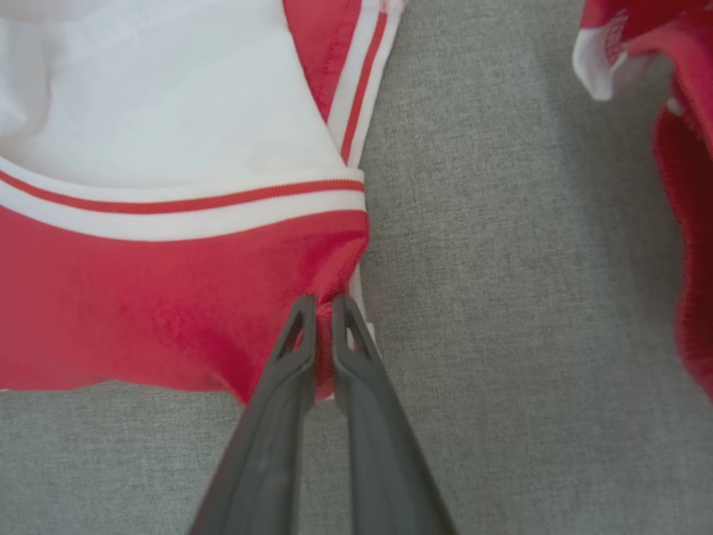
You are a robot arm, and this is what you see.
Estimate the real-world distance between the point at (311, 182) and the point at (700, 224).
0.113m
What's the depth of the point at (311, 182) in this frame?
0.111m
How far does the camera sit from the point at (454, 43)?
0.133m
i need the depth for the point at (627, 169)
0.118m
